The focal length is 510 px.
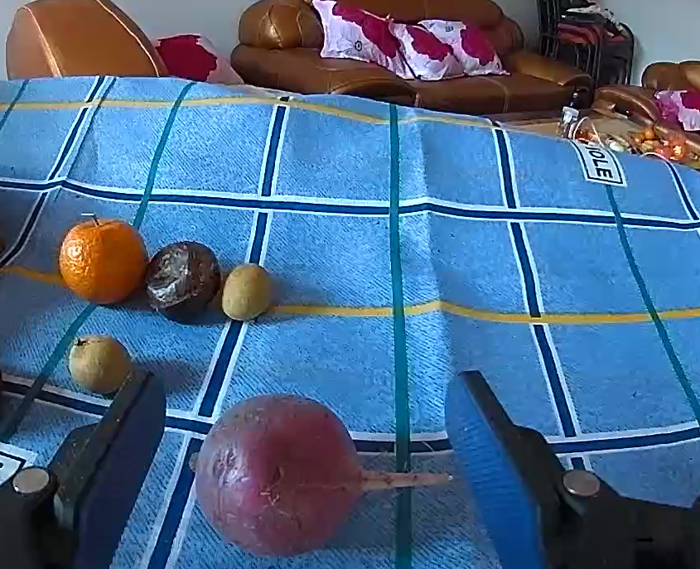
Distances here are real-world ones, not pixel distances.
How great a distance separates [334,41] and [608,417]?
7.602 ft

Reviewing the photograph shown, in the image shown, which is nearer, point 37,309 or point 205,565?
point 205,565

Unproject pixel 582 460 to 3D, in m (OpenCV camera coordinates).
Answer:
(0.100, 0.075, 0.192)

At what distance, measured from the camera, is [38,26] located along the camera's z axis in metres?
1.04

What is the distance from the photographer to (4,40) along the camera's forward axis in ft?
5.79

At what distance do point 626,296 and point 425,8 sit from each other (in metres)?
2.94

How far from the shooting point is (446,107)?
88.93 inches

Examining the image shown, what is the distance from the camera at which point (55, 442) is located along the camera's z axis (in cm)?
16.9

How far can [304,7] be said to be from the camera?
2270 millimetres

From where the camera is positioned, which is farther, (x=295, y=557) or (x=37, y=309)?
(x=37, y=309)

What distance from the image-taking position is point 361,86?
2003 millimetres

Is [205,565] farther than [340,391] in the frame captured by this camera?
No

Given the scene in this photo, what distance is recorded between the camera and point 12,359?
19.7 centimetres

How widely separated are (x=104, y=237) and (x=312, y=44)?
2.32 meters

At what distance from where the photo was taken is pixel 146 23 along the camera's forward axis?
2146mm

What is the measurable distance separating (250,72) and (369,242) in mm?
2211

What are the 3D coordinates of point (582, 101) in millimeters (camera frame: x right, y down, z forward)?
(1580, -1178, 2989)

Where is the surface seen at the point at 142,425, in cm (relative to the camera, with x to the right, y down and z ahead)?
(-4.3, 3.0, 9.8)

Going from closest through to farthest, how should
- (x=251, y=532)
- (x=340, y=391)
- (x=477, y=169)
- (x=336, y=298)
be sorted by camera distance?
(x=251, y=532)
(x=340, y=391)
(x=336, y=298)
(x=477, y=169)

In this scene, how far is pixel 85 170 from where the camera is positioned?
1.010 feet

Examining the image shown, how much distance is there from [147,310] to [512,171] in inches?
9.57

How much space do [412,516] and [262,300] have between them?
12.3cm

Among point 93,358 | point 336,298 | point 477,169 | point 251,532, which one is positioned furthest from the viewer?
point 477,169
